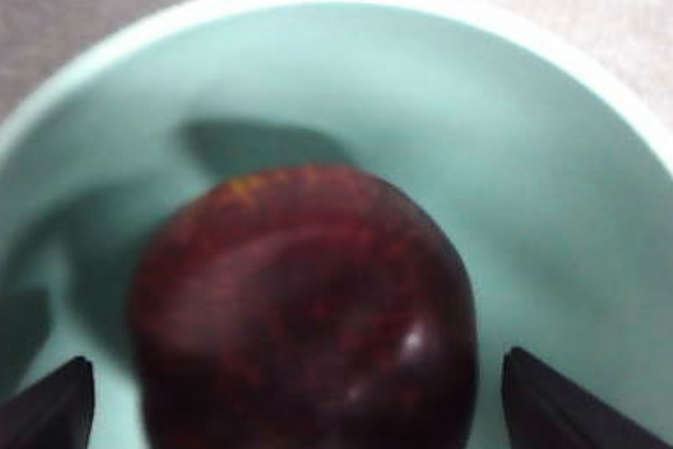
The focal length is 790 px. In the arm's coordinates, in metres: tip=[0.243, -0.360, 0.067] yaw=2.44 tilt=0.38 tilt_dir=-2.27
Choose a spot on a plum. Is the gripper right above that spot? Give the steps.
Plum: pixel (305, 361)
Going straight down, the gripper lands at: (308, 375)
Offset right in the picture ≈ 0.000 m
Offset up in the picture ≈ 0.005 m
Picture right, in the arm's axes = (cos(yaw), sin(yaw)) = (cos(2.44), sin(2.44)) = (-0.764, 0.645)
Picture up, in the arm's axes = (-sin(yaw), cos(yaw)) = (-0.645, -0.764)
Move = offset right × picture right + offset up × picture up = 0.000 × (-0.764, 0.645) + 0.005 × (-0.645, -0.764) = (-0.003, -0.004) m
Goal = tip + move = (0.243, -0.360) + (-0.003, -0.004) = (0.240, -0.364) m
Distance to move = √((-0.003)² + (-0.004)²) = 0.005 m
Lined up (within 0.02 m)? 0.005 < 0.02, so yes
